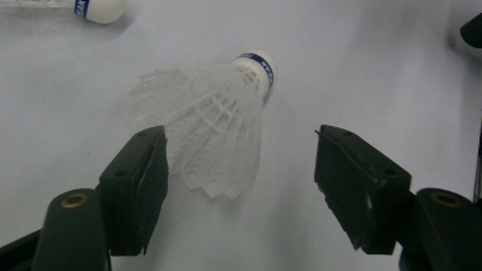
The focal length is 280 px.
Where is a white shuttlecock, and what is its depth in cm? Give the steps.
Position in the image: (200, 99)
Opposite edges: (198, 64), (223, 192)
Size in the image = sqrt((223 - 198)**2 + (192 - 64)**2) = 130 px
Physical size ~ 7.4 cm
Distance = focal length * physical size / size in the image = 280 * 7.4 / 130 = 15.9 cm
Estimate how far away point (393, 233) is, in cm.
7.2
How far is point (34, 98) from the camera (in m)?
0.135
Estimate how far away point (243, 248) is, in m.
0.133
